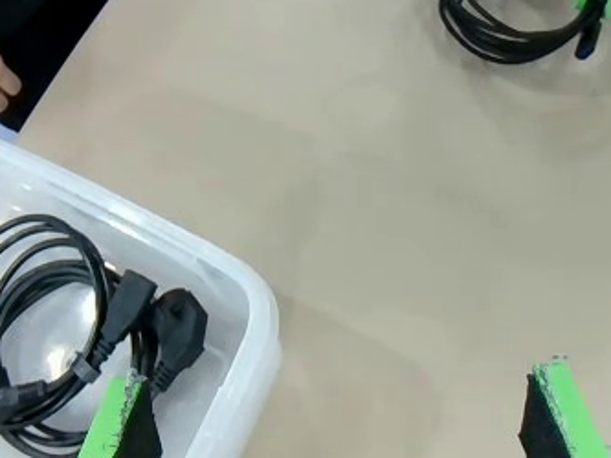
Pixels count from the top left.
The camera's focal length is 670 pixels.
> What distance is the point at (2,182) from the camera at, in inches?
Approx. 18.7 inches
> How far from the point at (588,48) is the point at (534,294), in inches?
Approx. 7.2 inches
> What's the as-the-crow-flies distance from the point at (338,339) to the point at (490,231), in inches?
Approx. 5.0 inches
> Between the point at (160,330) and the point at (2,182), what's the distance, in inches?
Approx. 7.2 inches
